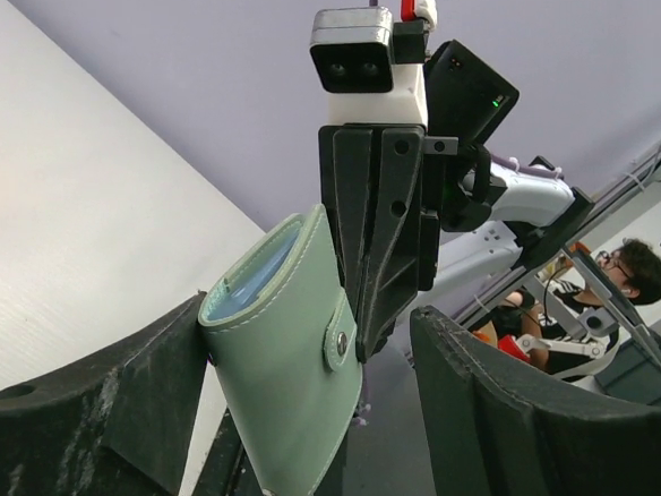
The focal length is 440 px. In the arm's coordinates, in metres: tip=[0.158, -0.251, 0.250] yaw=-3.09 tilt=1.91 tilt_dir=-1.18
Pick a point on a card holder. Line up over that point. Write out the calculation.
Card holder: at (275, 317)
Spot straight below the gripper: (303, 330)
Offset right in the picture ≈ -0.014 m
Offset up in the picture ≈ -0.012 m (measured in the arm's xy plane; from this camera angle, the point appears above the landing spot)
Picture right, in the arm's axes = (cos(yaw), sin(yaw)) = (cos(-3.09), sin(-3.09)) = (-0.999, -0.052)
Picture up, in the arm's axes = (-sin(yaw), cos(yaw)) = (0.052, -0.999)
Move = offset right · picture right + offset up · picture up = -0.014 · (-0.999, -0.052) + (-0.012) · (0.052, -0.999) = (0.013, 0.013) m
Target = tip + move = (0.158, -0.251) + (0.013, 0.013) = (0.171, -0.238) m
Length of the move = √(0.013² + 0.013²) = 0.018 m
Lined up before moving (within 0.02 m)? 0.018 < 0.02, so yes
